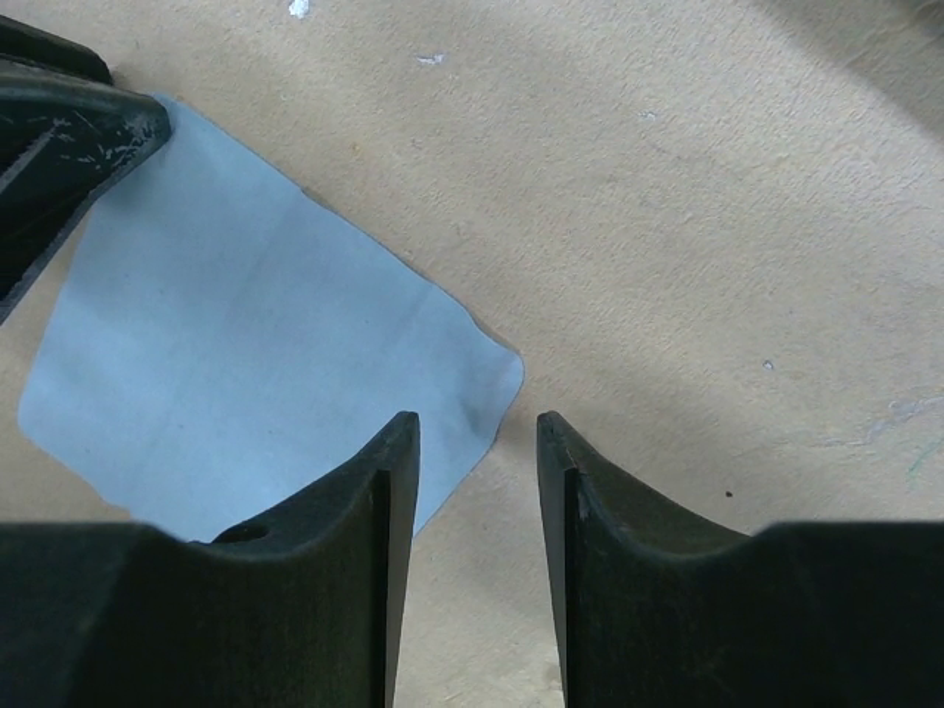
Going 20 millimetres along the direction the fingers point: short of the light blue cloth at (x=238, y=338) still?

yes

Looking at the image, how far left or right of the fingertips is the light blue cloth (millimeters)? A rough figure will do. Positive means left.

74

